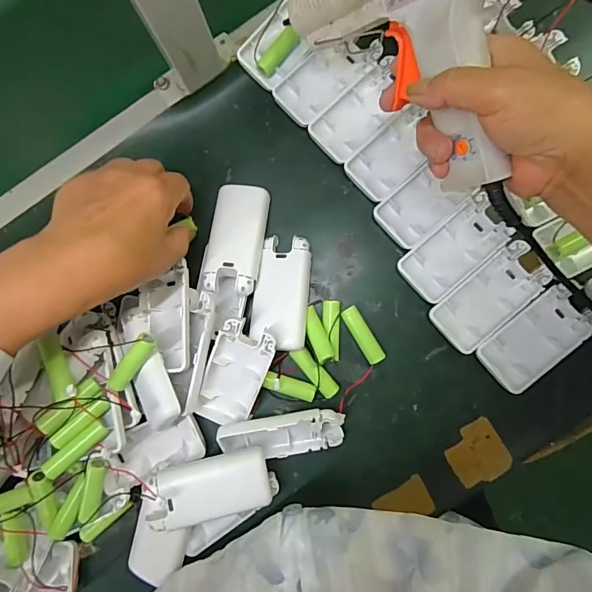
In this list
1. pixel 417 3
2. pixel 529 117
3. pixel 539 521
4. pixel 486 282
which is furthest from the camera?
pixel 539 521

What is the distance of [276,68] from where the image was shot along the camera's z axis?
1.202 feet

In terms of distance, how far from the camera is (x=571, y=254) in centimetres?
34.3

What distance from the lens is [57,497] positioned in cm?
32.2

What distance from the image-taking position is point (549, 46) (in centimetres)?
34.8

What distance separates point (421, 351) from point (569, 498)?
0.977 m

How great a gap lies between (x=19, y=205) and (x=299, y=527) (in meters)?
0.370

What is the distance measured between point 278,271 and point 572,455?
105.1 cm

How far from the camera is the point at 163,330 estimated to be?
13.64 inches

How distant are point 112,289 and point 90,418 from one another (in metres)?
0.117

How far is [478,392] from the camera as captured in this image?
353 millimetres

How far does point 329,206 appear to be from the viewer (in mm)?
368

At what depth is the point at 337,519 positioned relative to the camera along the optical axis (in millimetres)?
270

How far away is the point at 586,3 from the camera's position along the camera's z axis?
1.161 ft

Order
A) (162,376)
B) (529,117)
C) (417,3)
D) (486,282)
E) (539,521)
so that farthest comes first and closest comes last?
(539,521), (486,282), (162,376), (417,3), (529,117)

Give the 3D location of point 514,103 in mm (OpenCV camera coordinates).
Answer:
(117, -104, 232)

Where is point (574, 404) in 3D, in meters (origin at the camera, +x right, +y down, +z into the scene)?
(0.216, 0.084, 0.343)

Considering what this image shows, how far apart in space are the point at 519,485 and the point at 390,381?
3.046 feet

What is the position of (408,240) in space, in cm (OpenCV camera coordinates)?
(9.1, -4.5, 35.0)

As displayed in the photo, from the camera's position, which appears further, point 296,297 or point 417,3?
point 296,297

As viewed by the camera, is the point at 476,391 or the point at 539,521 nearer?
the point at 476,391

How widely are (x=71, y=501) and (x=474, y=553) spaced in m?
0.286

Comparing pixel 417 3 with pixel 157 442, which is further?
pixel 157 442
